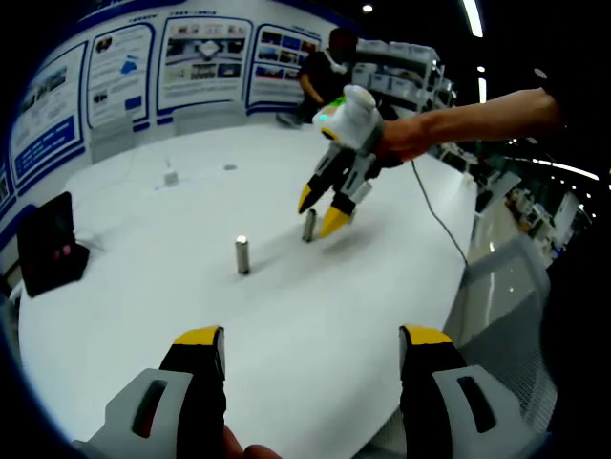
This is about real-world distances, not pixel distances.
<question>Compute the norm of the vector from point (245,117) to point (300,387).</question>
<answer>My estimate is 48.7 in.</answer>
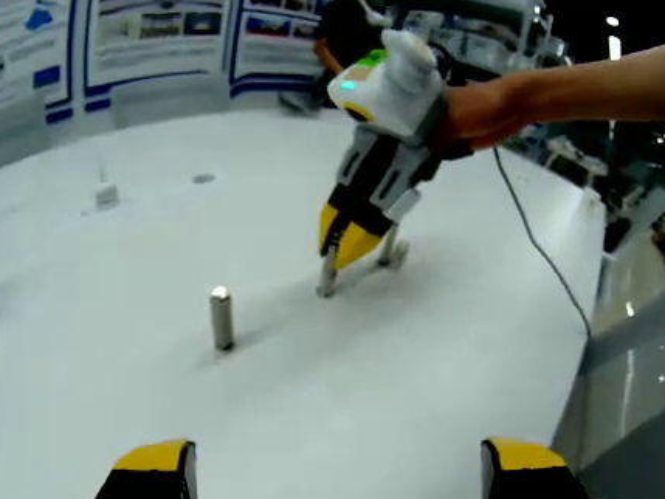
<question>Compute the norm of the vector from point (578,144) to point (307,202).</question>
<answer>My estimate is 247.3 in.</answer>
